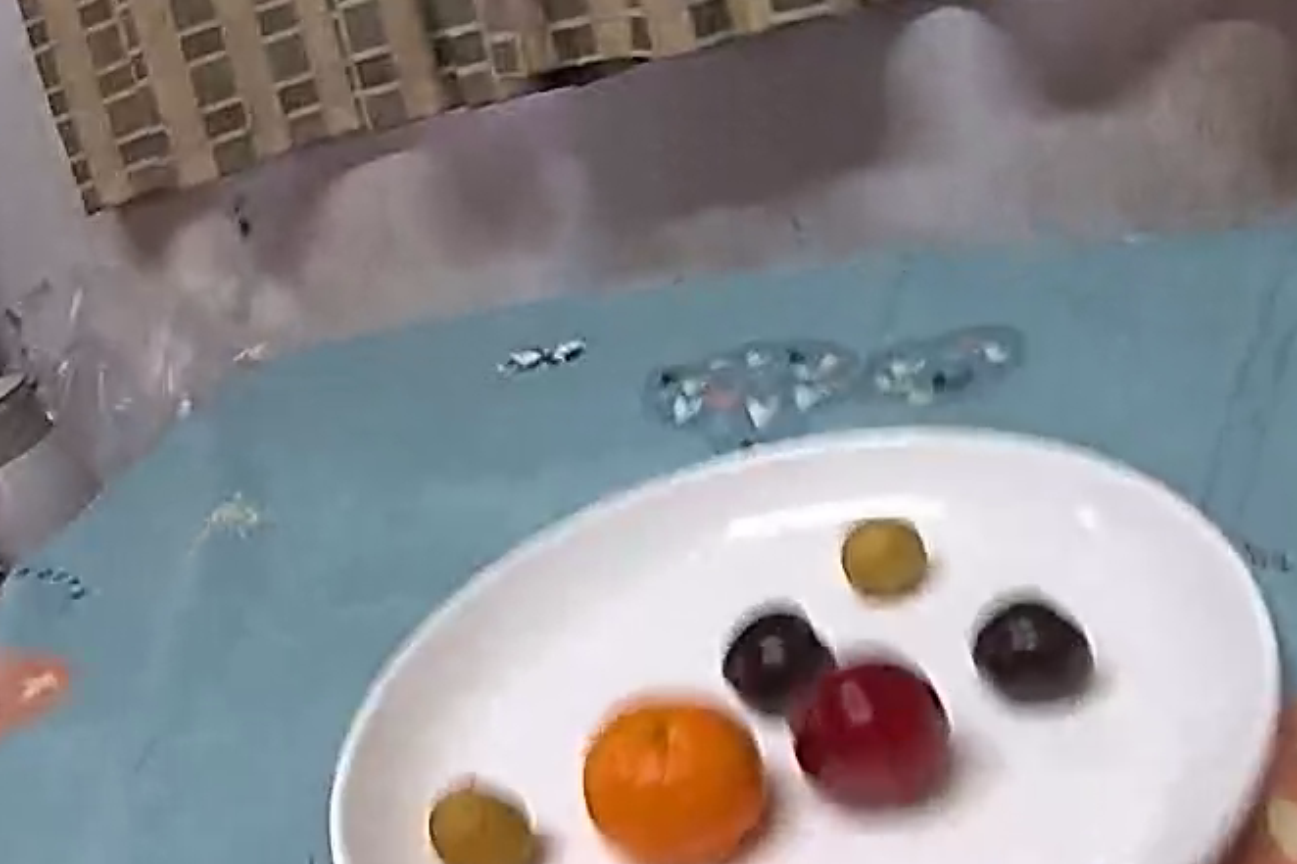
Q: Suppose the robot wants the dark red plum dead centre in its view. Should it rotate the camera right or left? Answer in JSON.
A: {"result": "right"}
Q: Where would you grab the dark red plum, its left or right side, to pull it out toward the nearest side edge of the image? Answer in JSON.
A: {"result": "right"}
